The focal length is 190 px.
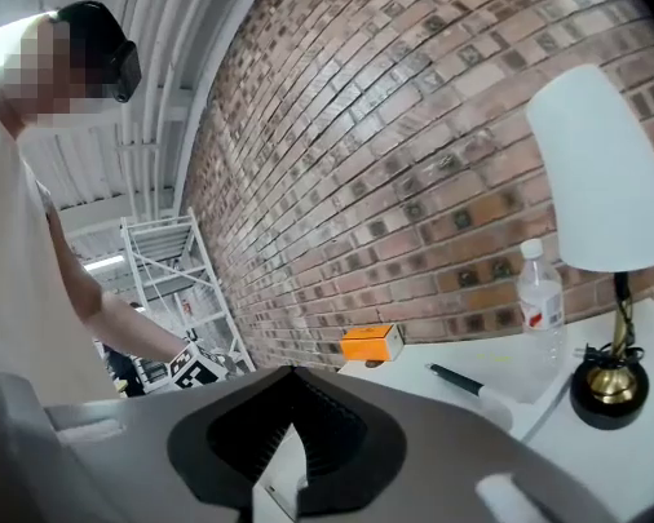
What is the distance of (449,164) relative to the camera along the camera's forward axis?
394 millimetres

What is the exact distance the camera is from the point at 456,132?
36.1cm

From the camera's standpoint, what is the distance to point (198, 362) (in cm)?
23.6

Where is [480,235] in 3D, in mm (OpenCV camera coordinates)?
(345, -60, 390)

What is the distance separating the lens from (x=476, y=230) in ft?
1.28

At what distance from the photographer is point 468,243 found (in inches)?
16.04

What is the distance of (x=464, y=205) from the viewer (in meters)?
0.40

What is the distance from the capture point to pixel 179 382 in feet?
0.70

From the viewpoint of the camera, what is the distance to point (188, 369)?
0.738ft
